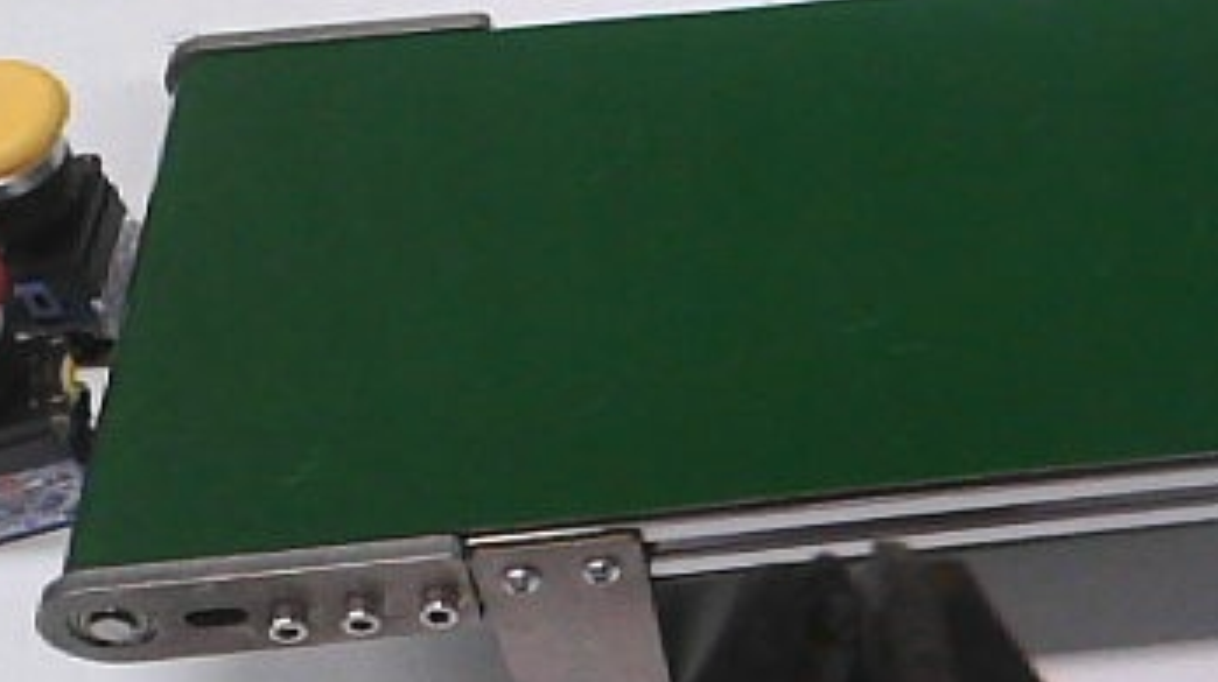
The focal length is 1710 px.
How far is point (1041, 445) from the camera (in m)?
0.341
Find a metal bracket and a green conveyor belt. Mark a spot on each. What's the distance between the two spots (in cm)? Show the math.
Metal bracket: pixel (565, 603), depth ≈ 34.5 cm
Green conveyor belt: pixel (666, 264), depth ≈ 37.6 cm
Difference across the image ≈ 7.1 cm
Depth difference = 37.6 - 34.5 = 3.1 cm
Straight-line distance = sqrt(difference across the image^2 + depth difference^2) = sqrt(7.1^2 + 3.1^2) = 7.7 cm
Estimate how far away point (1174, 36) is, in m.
0.422
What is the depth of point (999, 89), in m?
0.410
